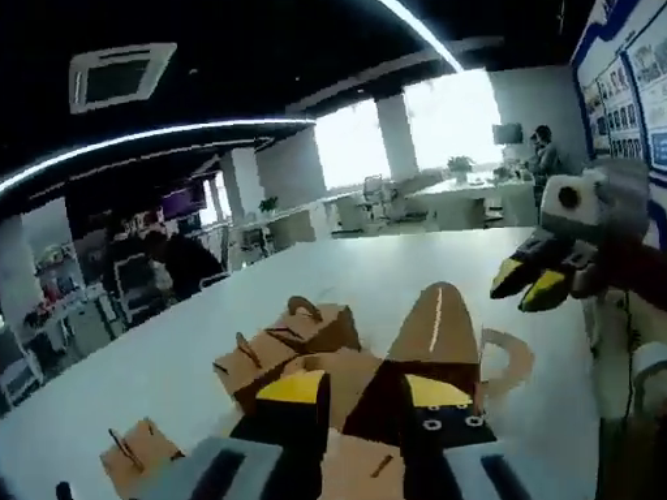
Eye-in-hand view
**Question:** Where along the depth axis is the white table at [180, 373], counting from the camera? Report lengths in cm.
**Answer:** The camera is 46 cm from the white table at [180, 373].

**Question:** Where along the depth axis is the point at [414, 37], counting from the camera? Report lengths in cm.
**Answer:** Somewhere near 262 cm.

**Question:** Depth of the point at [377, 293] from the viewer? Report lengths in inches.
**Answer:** About 24 in from the camera.

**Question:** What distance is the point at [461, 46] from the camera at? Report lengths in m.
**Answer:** 2.62 m.

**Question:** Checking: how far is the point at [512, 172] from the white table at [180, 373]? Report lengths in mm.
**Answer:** I get 2736 mm.

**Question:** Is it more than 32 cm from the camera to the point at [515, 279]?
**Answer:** no

